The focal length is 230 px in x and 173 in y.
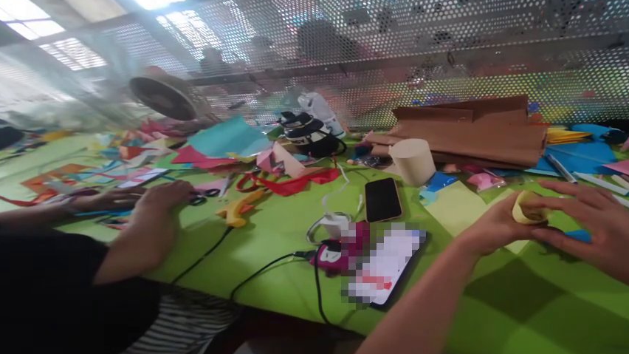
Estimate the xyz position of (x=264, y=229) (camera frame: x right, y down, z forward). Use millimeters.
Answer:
(-91, 146, 617)

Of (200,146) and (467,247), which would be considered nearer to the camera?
(467,247)

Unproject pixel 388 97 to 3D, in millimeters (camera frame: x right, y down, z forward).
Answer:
(294, -475, 1017)

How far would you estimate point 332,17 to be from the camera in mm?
3213

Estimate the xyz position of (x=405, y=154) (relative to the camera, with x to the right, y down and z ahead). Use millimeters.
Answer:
(161, -57, 436)

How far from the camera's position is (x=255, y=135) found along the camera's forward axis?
108.7cm

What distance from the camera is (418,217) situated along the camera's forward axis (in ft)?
1.41

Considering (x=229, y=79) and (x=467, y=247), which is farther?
(x=229, y=79)

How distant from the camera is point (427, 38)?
486.0 cm

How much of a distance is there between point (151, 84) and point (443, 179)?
94.6cm

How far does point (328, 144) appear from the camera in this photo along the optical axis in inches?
30.82

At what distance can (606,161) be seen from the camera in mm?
280

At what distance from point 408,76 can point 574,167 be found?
1301 mm

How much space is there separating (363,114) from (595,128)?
0.76 metres

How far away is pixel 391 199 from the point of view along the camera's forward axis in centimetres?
48.8

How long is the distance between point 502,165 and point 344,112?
65.8 centimetres

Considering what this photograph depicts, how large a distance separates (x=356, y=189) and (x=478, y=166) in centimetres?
29.5

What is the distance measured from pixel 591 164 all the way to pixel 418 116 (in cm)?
46.4

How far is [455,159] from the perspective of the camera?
46.0 centimetres

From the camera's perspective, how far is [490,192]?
1.217 ft
